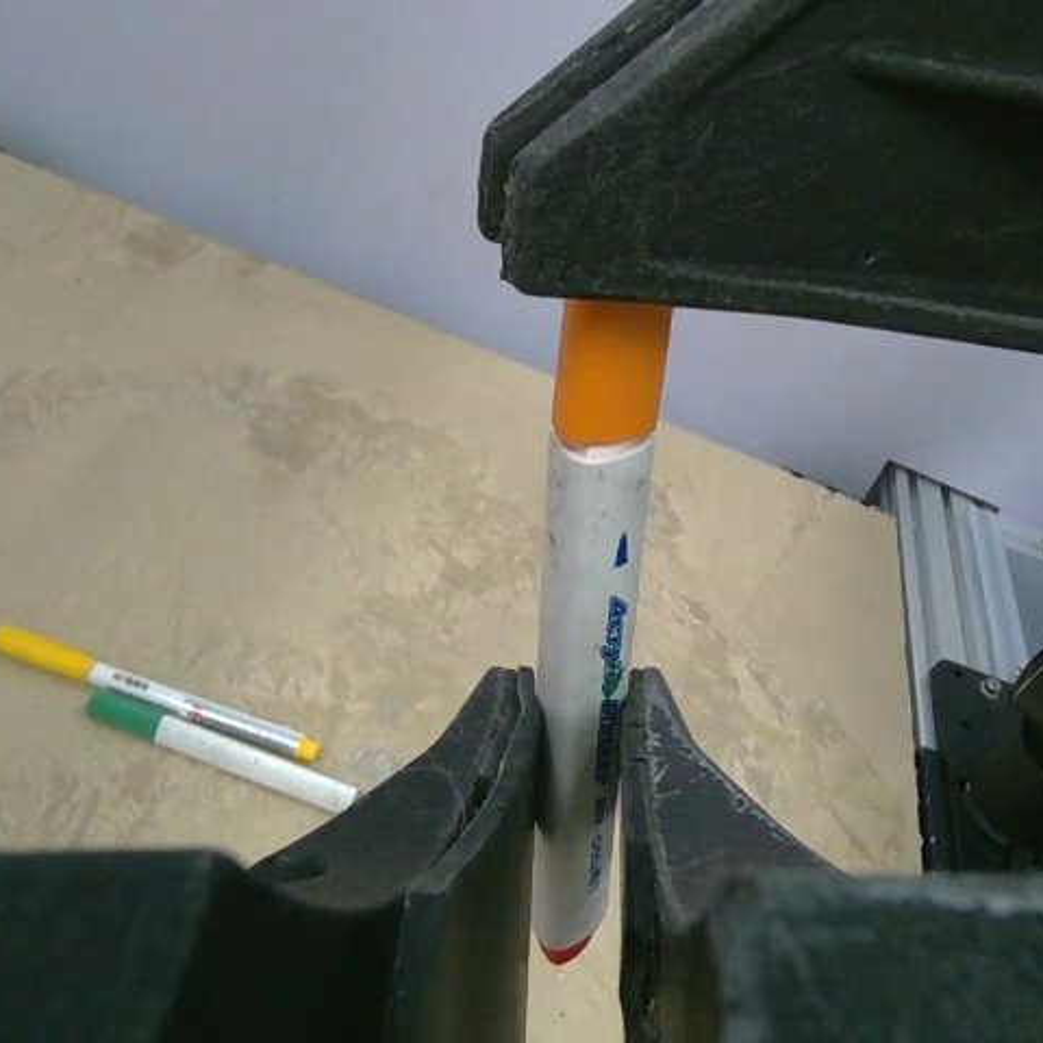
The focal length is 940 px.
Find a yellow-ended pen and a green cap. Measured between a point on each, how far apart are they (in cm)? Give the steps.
Yellow-ended pen: pixel (14, 642), depth ≈ 38.8 cm
Green cap: pixel (116, 711), depth ≈ 38.6 cm
Difference across the image ≈ 5.3 cm
Depth difference = 38.8 − 38.6 = 0.2 cm
Distance = √(difference across the image² + depth difference²) = √(5.3² + 0.2²) = 5.3 cm
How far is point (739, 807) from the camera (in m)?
0.090
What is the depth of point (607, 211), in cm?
8.6
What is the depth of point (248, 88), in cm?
62.1
